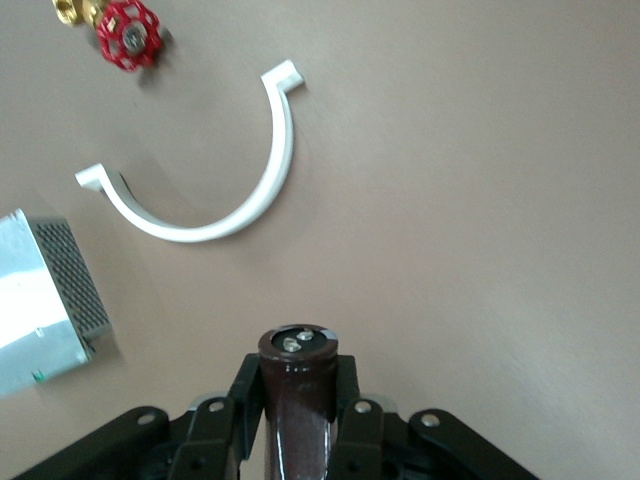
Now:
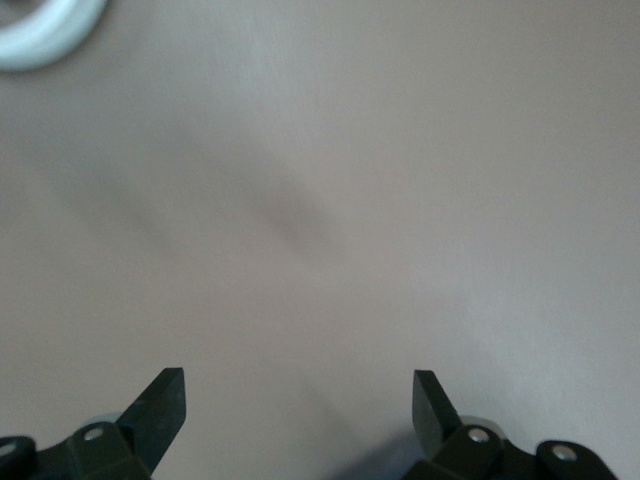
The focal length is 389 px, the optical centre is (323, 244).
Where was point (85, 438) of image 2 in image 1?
on the gripper
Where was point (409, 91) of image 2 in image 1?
[551, 281]
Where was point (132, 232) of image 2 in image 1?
hidden
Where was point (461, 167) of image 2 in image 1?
[598, 353]
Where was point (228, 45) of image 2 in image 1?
[384, 228]
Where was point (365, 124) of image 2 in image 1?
[507, 307]
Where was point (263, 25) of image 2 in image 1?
[418, 214]
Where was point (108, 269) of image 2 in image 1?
hidden
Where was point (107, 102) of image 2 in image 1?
[272, 268]
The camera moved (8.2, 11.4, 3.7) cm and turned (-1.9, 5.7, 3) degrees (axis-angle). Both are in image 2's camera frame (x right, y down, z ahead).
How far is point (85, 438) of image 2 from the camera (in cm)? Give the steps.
Same point in image 1: it moves with the camera, so can't triangulate
Estimated depth ≈ 10.2 cm
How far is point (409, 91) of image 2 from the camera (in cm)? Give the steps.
Same point in image 1: (551, 281)
Lens distortion: small
Corrected for the turn = (551, 281) rotated by (1.9, -5.7, -3) degrees = (503, 256)
Parallax in y = 256 - 91 = 165 px
Pixels from centre = 256 - 244 = 12 px
Depth = (focal length × move down - pixels from centre × move ahead) / parallax = (389 × 11.4 - 12 × 3.7) / 165 = (4434.6 - 44.4) / 165 = 4390.2 / 165 = 26.6 cm
